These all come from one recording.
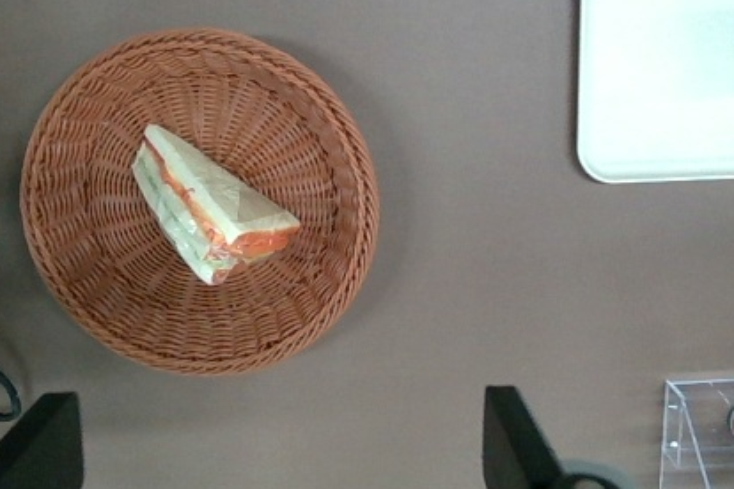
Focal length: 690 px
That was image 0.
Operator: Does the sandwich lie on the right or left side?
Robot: Left.
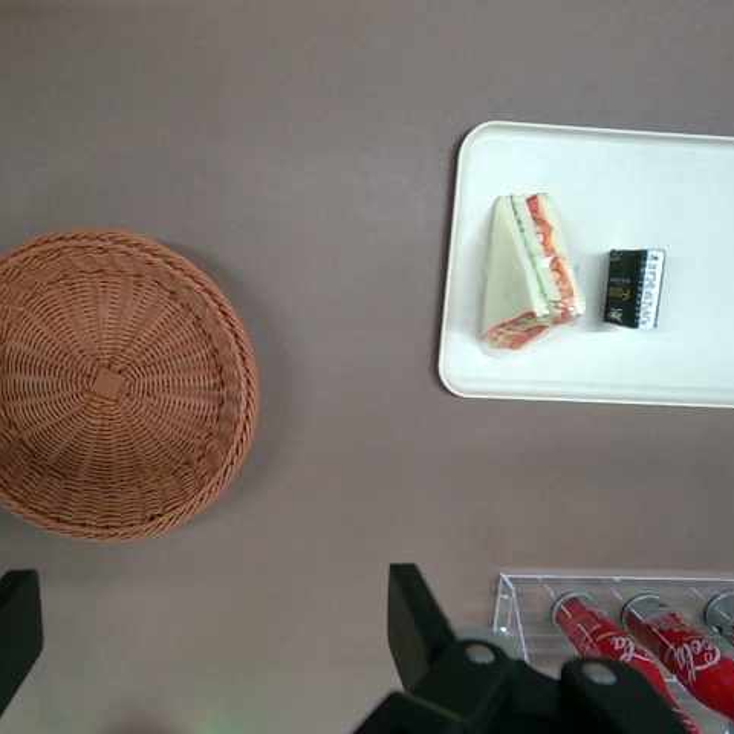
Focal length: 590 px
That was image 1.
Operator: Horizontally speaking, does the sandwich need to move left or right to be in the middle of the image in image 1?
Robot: Left.
